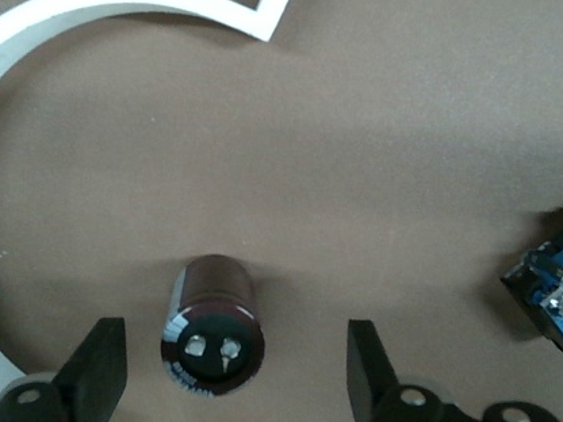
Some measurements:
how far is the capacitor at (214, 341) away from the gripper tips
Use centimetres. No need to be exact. roughly 2 centimetres
